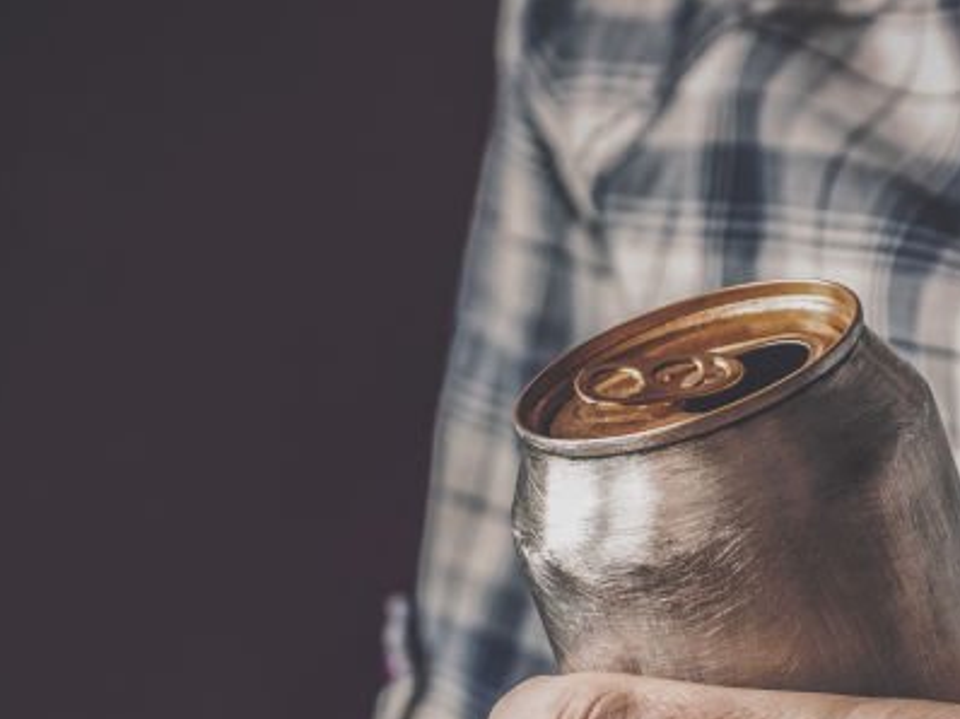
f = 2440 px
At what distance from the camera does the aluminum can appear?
About 13.5 in.
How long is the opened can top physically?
About 2.2 in.
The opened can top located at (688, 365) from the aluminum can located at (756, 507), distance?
About 1.4 in.
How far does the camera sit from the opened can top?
About 14.6 in.
